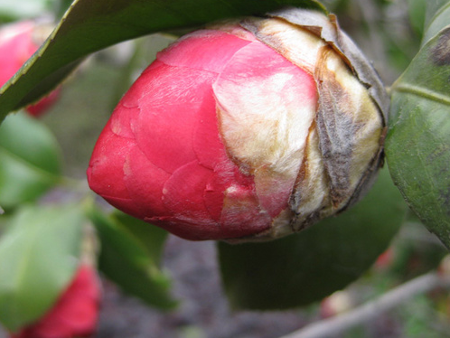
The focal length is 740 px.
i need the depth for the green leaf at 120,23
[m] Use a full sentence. The range from the camera to the green leaf at 120,23 is 0.101 meters.
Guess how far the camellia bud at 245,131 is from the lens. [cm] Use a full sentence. The camellia bud at 245,131 appears at a camera distance of 9.3 centimeters.
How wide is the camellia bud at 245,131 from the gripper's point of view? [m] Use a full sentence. The estimated width of the camellia bud at 245,131 is 0.028 meters.
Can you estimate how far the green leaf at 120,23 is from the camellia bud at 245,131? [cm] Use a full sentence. In the real scene, the camellia bud at 245,131 and the green leaf at 120,23 are separated by 2.4 centimeters, point to point.
